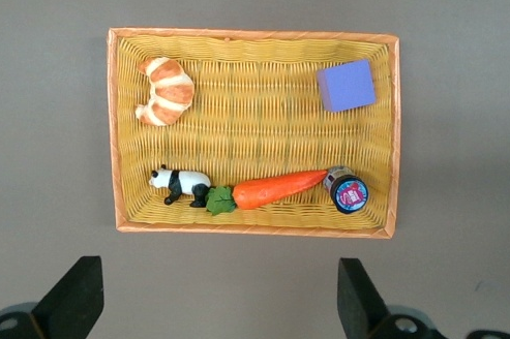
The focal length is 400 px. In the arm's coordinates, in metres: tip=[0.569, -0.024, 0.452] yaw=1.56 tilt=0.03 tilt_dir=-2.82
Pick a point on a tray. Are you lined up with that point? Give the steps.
Tray: at (252, 38)
Going straight down, the gripper lands at: (241, 152)
Gap right in the image ≈ 0.020 m
Gap up in the image ≈ 0.162 m
Image right, in the arm's axes = (cos(yaw), sin(yaw)) = (cos(1.56), sin(1.56)) = (0.011, 1.000)
Image up, in the arm's axes = (-sin(yaw), cos(yaw)) = (-1.000, 0.011)
Move = gap right × image right + gap up × image up = 0.020 × (0.011, 1.000) + 0.162 × (-1.000, 0.011) = (-0.162, 0.022) m
Target = tip + move = (0.569, -0.024) + (-0.162, 0.022) = (0.407, -0.002) m
Length of the move = √((-0.162)² + 0.022²) = 0.163 m
Lined up (within 0.02 m)? 0.163 ≥ 0.02, so no
